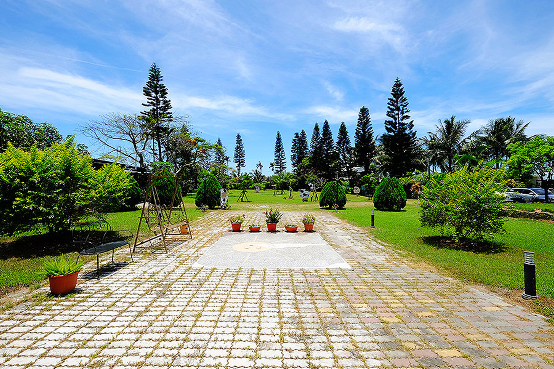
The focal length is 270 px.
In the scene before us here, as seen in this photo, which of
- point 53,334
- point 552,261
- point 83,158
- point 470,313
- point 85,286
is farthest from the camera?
point 83,158

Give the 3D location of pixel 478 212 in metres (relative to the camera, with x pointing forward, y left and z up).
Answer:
(6.33, -4.81, -0.68)

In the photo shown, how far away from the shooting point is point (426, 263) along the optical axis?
18.2 ft

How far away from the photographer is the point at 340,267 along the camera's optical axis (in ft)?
17.0

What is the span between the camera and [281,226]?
10406 millimetres

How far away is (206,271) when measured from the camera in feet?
16.1

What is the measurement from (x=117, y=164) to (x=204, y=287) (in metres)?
6.01

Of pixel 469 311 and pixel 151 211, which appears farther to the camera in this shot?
pixel 151 211

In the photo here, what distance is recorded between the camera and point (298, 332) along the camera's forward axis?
2799 millimetres

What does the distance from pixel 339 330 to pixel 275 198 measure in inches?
1038

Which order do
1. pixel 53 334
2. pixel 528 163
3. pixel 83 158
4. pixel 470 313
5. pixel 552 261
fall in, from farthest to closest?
1. pixel 528 163
2. pixel 83 158
3. pixel 552 261
4. pixel 470 313
5. pixel 53 334

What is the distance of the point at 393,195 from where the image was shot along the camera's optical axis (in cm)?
1567

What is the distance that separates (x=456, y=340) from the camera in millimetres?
2660

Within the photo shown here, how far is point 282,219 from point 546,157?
17630 millimetres

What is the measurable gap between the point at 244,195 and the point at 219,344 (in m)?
25.1

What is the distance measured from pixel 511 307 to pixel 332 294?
7.48ft

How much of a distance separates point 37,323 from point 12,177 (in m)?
4.50

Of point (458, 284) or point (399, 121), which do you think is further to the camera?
point (399, 121)

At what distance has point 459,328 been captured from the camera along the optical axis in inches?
113

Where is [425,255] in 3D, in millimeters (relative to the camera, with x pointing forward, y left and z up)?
(6121, -3426, -1631)

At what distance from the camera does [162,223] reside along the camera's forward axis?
8.16 m

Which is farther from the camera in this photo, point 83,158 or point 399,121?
point 399,121

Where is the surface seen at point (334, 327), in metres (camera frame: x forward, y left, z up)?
(2.89, -0.62, -1.56)
